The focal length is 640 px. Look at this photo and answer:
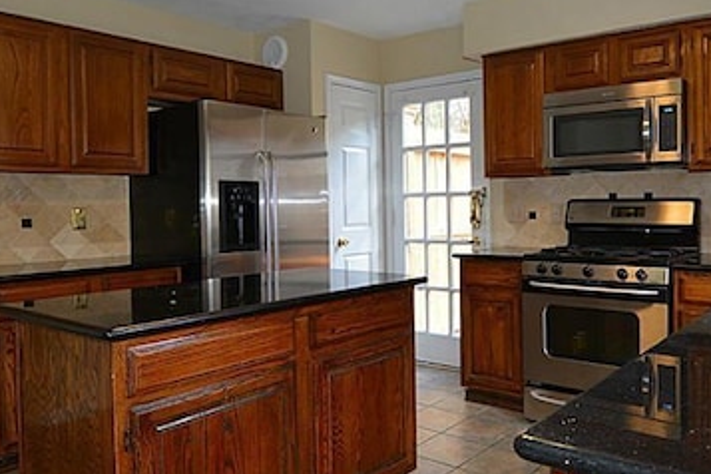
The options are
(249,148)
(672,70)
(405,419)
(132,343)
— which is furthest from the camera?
(249,148)

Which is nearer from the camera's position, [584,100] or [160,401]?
[160,401]

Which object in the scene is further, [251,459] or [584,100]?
[584,100]

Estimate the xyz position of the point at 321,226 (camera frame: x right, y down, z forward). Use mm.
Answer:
(-204, -77, 4324)

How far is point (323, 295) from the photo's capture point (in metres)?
2.26

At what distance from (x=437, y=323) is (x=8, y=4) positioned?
3.25 m

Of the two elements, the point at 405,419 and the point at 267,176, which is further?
the point at 267,176

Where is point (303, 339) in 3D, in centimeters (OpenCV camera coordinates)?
(-16, 34, 223)

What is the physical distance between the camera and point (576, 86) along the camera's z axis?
3577 mm

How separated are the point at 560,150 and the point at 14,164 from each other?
2.86 meters

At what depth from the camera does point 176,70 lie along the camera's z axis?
13.3ft

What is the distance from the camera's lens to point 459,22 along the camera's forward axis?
444 centimetres

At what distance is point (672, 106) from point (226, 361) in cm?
257

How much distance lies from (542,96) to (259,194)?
1805 millimetres

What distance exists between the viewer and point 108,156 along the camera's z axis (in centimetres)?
379

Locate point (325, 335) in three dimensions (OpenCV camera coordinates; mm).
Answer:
(-93, 344, 2308)

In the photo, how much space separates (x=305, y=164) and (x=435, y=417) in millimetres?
1782

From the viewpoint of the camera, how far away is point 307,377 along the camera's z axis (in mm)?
2250

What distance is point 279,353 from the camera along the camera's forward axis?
216 cm

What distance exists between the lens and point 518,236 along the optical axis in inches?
167

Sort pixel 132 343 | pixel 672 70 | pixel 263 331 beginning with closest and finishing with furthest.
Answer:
pixel 132 343, pixel 263 331, pixel 672 70

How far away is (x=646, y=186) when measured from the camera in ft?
11.9

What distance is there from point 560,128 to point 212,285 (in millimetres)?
2198
